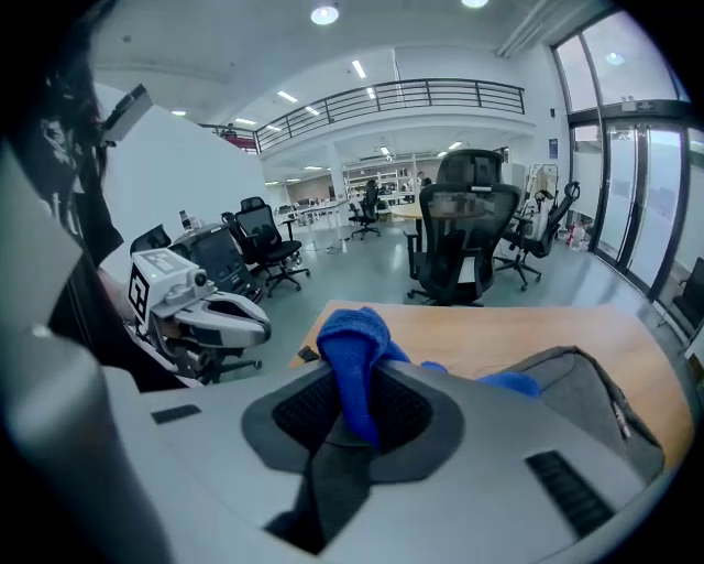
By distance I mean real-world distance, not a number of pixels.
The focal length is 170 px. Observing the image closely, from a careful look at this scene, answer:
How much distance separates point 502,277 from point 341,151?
551.1cm

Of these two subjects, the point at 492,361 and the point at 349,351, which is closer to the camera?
the point at 349,351

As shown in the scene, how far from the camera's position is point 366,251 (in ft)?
9.425

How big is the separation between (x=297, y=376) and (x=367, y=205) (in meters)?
3.486

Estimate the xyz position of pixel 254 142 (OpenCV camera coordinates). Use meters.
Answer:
(-3.135, -4.298, 3.985)

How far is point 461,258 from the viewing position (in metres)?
0.812

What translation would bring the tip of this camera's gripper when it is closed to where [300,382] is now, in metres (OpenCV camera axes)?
(-0.020, 0.002, -0.031)

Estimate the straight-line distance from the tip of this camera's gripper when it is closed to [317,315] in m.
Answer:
1.625

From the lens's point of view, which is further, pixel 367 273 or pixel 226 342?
pixel 367 273

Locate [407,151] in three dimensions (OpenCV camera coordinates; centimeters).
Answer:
(173.6, -396.4, 437.5)

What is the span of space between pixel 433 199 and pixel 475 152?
0.286 meters

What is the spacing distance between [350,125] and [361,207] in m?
2.410

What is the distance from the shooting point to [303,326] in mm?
1552

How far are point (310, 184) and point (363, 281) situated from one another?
506.6 centimetres

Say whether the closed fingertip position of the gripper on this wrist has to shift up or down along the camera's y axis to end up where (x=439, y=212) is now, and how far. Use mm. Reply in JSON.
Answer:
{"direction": "up", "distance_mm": 367}

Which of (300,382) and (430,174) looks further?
(430,174)

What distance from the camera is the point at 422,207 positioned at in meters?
0.735

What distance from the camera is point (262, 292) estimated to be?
7.303ft

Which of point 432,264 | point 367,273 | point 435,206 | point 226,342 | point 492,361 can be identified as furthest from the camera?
point 367,273

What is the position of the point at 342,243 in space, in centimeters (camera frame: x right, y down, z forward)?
(-21.1, -69.8, 346.7)

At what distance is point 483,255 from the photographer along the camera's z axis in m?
0.818

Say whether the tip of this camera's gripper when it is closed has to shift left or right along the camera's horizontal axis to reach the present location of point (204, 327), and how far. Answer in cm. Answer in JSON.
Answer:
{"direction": "left", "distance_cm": 14.6}

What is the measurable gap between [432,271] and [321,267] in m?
1.975

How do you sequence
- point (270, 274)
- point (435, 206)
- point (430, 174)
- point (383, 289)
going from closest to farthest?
point (435, 206)
point (383, 289)
point (270, 274)
point (430, 174)

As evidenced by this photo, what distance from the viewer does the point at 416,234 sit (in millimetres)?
1051

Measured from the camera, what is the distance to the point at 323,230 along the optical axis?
481.9 centimetres

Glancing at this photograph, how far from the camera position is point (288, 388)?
7.1 cm
